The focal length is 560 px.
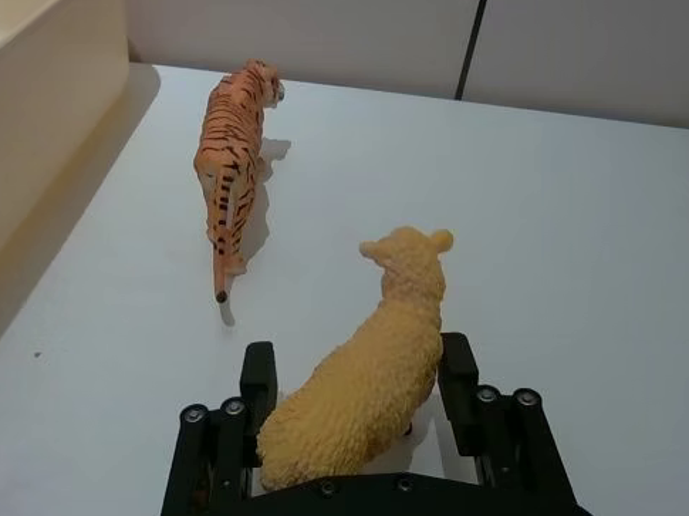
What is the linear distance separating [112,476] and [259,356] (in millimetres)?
58

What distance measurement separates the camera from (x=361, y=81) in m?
0.366

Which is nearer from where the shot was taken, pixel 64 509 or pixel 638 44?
pixel 64 509

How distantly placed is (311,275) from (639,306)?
14.7 centimetres

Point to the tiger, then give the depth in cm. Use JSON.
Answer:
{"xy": [233, 155], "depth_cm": 21.1}

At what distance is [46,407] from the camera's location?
0.597 ft

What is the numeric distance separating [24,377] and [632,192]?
30.8 cm

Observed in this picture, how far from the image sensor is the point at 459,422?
147 mm

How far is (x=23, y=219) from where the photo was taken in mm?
240

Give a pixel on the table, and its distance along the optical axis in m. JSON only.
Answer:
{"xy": [573, 226], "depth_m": 0.287}

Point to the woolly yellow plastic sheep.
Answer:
(388, 304)

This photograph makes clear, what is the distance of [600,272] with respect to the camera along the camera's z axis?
0.263 metres

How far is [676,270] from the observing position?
0.270m

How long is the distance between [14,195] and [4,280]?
33mm

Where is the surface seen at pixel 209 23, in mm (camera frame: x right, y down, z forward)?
(-84, -146, 342)

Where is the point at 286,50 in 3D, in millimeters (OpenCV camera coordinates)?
(-37, -133, 353)

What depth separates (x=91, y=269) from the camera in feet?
0.742

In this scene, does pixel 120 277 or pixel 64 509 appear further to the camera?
pixel 120 277

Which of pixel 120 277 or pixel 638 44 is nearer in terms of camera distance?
pixel 120 277

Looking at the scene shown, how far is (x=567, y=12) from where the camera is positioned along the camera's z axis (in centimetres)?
33.1
